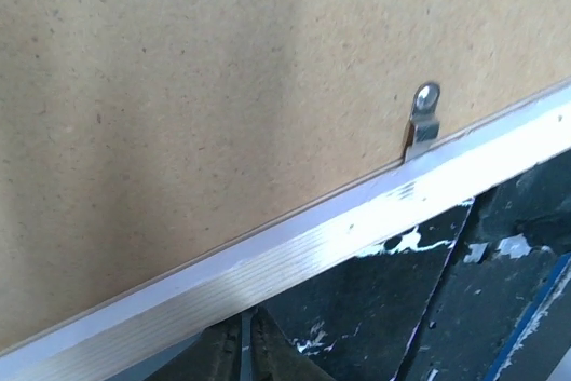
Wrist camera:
In this image, is the plain brown backing board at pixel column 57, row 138 less than 10 cm from the tips of the fingers?
yes

Work out how far left or right the small metal clip is from the claw.
right 5.0 cm

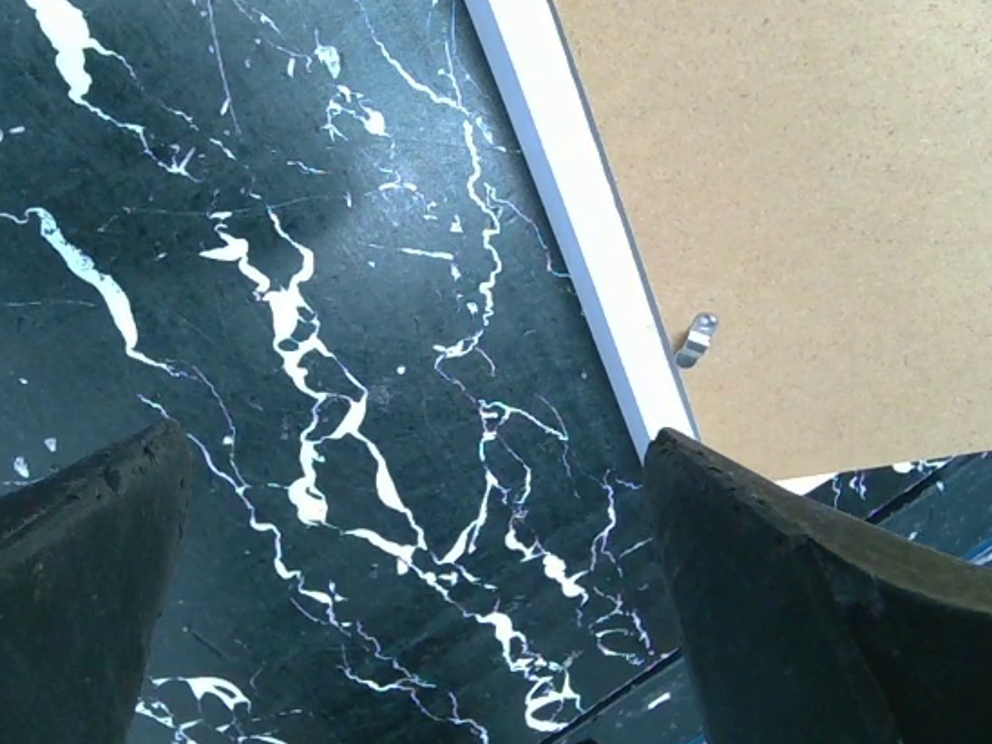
In this image, is the plain brown backing board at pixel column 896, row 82 less than 6.8 cm from the tips of the fingers?
no

Work out how far left or right the small metal clip is from the claw.
right 9.7 cm

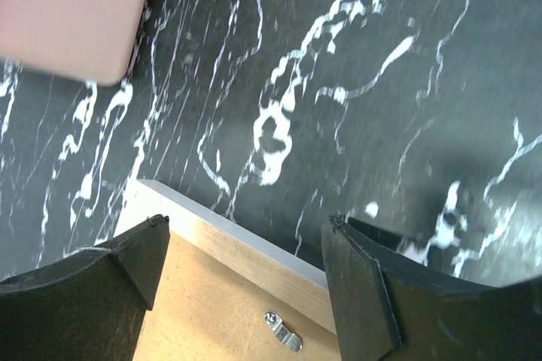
In this image, is the small metal clip less than 3 cm from the tips of the fingers?
no

